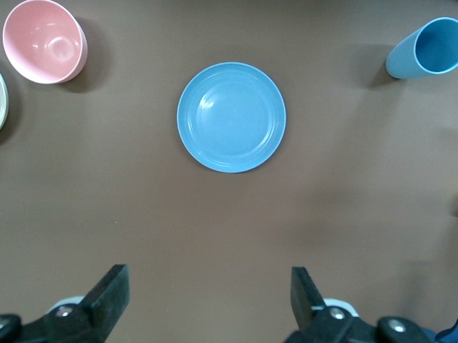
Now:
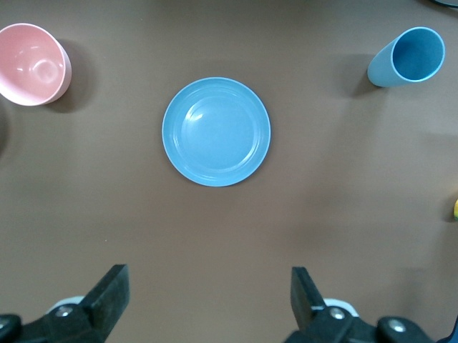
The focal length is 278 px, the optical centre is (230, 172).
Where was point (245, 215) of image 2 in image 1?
[255, 202]
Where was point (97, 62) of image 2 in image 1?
[113, 42]
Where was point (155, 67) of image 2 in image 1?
[172, 50]
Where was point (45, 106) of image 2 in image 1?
[59, 85]
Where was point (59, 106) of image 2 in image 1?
[73, 86]
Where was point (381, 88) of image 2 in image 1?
[399, 80]
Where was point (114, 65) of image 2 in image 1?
[131, 46]
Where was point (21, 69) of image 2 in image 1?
[36, 46]
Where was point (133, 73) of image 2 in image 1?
[149, 55]
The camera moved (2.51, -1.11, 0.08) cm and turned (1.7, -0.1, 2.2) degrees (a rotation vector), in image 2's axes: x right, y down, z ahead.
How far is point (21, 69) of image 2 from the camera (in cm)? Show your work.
Same point in image 1: (36, 46)
Lens distortion: small
With the camera's turn undone = (36, 46) rotated by (-1.7, 0.1, -2.2) degrees = (35, 63)
Disparity in x = 35 - 21 = 14 px
Pixels from centre = 35 - 230 = -195 px
Depth = (focal length * move right - pixels from centre * move ahead) / disparity = (278 * 2.51 - (-195) * 0.08) / 14 = (697.78 - (-15.6)) / 14 = 713.38 / 14 = 51.0 cm
